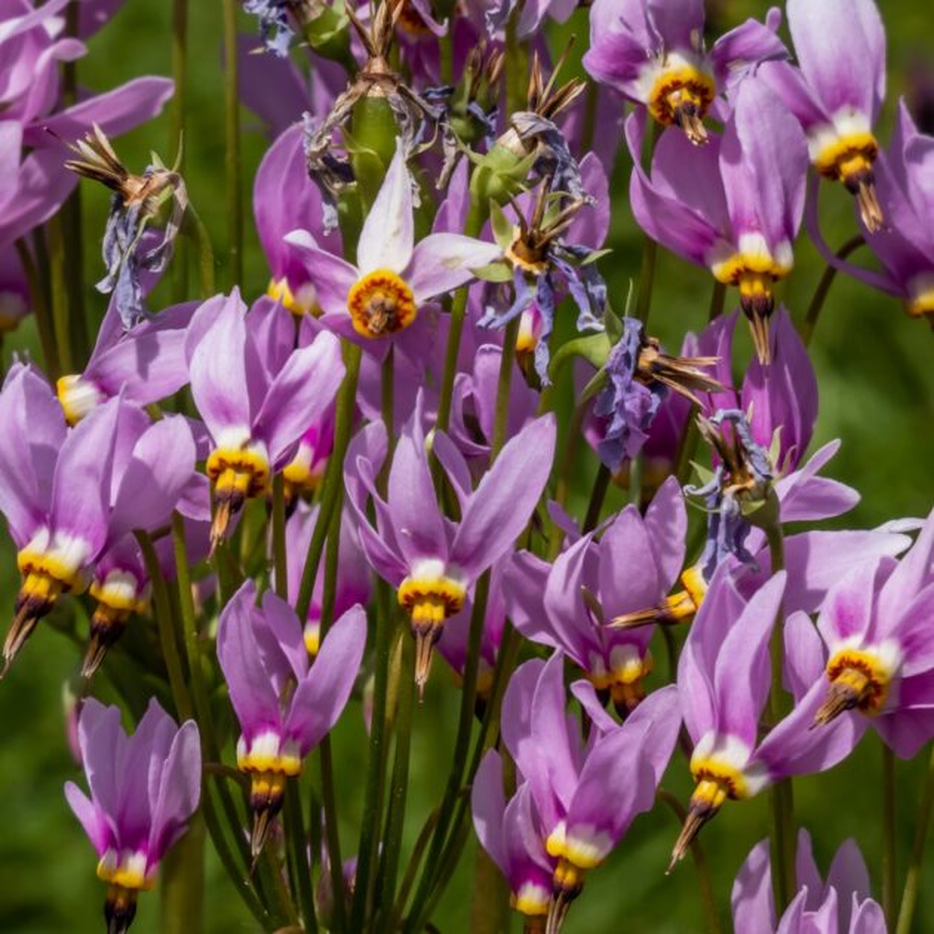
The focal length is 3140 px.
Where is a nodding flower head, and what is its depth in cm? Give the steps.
Pixel: (432, 537)
Opposite edges: (417, 682), (538, 418)
Size in pixels = √((538 − 417)² + (682 − 418)²) = 290 px
Real size ≈ 2.5 cm
Depth = focal length × real size ÷ size in pixels = 3140 × 2.5 ÷ 290 = 27.1 cm
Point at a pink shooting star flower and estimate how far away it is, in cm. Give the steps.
Pixel: (740, 706)
Opposite edges: (725, 567), (749, 795)
Size in pixels = √((749 − 725)² + (795 − 567)²) = 229 px
Real size ≈ 1.9 cm
Depth = focal length × real size ÷ size in pixels = 3140 × 1.9 ÷ 229 = 26.1 cm
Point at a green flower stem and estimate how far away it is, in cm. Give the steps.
Pixel: (780, 787)
Opposite edges: (777, 518), (780, 915)
Size in pixels = √((780 − 777)² + (915 − 518)²) = 397 px
Real size ≈ 3.4 cm
Depth = focal length × real size ÷ size in pixels = 3140 × 3.4 ÷ 397 = 26.9 cm
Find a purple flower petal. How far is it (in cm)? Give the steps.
Pixel: (504, 498)
Opposite edges: (464, 573), (552, 417)
Size in pixels = √((552 − 464)² + (573 − 417)²) = 179 px
Real size ≈ 1.5 cm
Depth = focal length × real size ÷ size in pixels = 3140 × 1.5 ÷ 179 = 26.3 cm
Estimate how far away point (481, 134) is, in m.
0.28
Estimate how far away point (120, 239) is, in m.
0.28
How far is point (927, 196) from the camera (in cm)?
28.7
